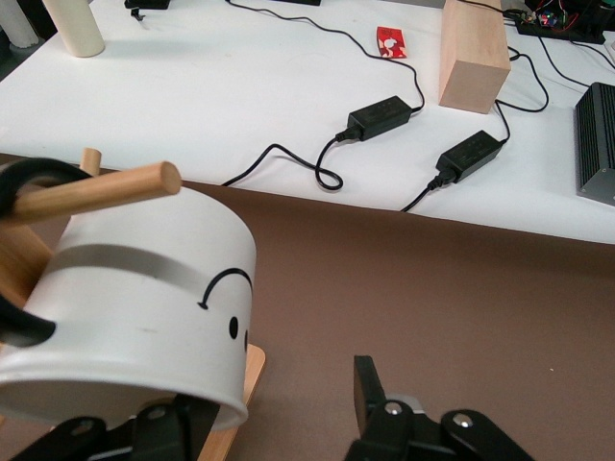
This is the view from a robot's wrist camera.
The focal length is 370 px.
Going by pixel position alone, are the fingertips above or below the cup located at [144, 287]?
below
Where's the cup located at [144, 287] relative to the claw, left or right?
left
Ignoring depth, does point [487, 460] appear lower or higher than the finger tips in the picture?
lower
